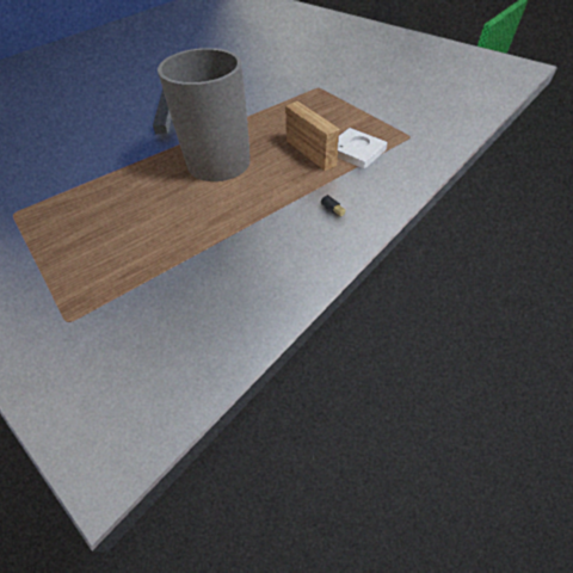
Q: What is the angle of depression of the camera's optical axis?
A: 53 degrees
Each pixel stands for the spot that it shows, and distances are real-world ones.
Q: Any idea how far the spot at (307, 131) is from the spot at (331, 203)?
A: 117 millimeters
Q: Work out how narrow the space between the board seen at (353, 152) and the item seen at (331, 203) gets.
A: 81 millimeters
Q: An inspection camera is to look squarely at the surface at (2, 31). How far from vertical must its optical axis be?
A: 90 degrees
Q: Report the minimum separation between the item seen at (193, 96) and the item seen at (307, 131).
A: 59 millimeters
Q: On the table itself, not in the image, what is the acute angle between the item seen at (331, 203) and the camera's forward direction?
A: 36 degrees
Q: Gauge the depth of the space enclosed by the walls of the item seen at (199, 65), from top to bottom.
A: 122 millimeters
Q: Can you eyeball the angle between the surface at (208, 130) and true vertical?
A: 1 degree
